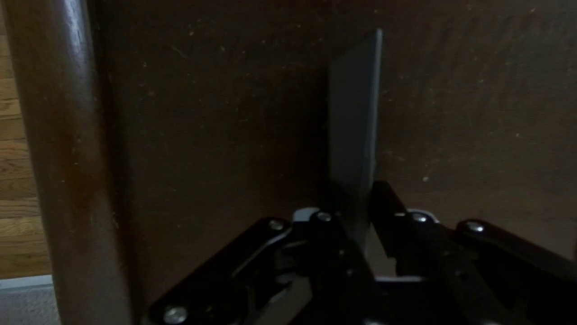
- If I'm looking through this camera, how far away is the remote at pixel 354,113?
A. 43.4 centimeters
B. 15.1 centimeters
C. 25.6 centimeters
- B
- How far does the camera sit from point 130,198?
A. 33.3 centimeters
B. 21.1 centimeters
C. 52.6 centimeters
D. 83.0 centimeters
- B
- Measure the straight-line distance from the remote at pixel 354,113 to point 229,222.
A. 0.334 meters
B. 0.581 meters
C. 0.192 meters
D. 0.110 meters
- D
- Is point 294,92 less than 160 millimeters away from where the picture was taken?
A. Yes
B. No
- B
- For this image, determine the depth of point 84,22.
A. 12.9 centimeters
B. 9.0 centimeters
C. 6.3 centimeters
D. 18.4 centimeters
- D
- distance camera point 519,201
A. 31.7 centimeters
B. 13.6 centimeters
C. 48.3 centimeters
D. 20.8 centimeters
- D
